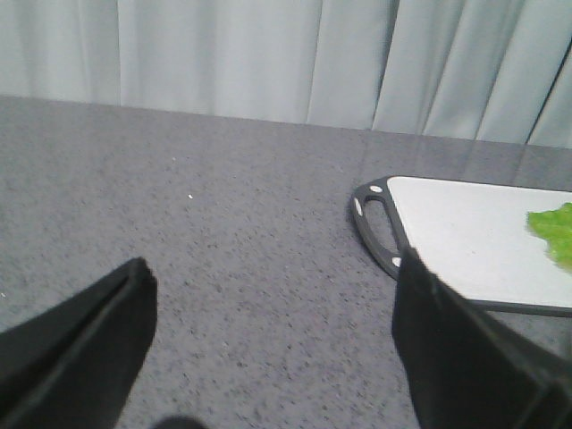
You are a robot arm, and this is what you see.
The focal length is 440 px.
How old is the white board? Can't tell from the photo.
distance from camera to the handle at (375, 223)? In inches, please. approximately 19.8 inches
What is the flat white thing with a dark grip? It looks like a cutting board.
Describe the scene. A speckled grey countertop runs back to a white panelled wall. On the right lies a white board with a dark grey handle and something bright green on it. Blurry dark gripper fingers show in the foreground.
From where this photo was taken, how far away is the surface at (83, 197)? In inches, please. approximately 19.2 inches
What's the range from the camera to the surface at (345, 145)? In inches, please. approximately 27.3 inches
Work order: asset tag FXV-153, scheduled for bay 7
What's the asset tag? FXV-153
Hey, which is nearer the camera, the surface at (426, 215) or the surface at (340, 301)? the surface at (340, 301)
